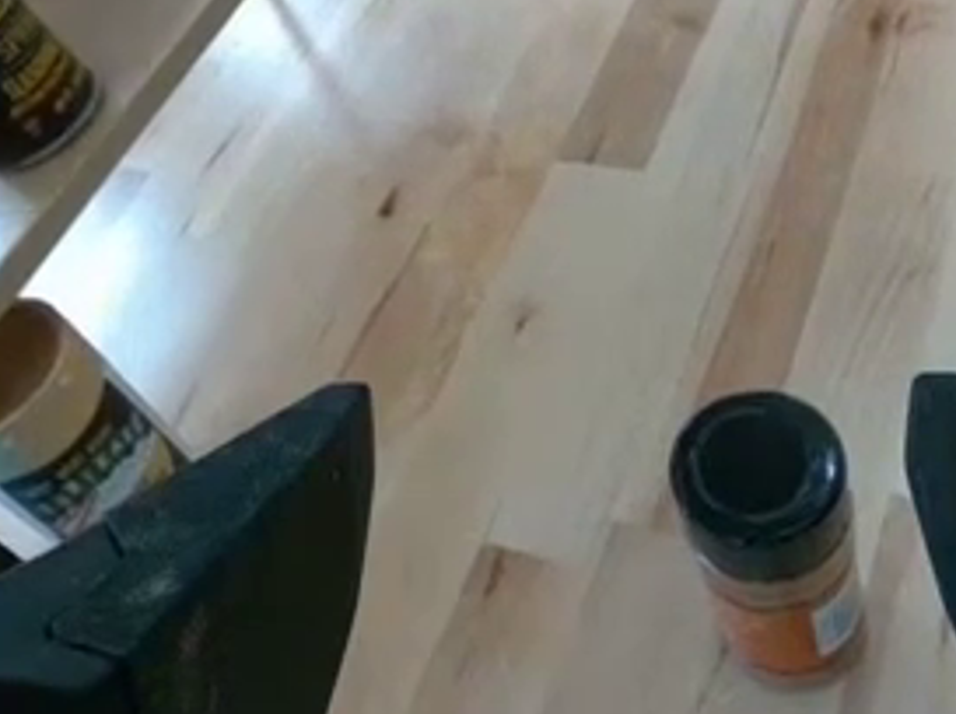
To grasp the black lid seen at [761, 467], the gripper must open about 4.2 centimeters.
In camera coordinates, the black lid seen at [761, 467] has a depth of 28.8 centimeters.
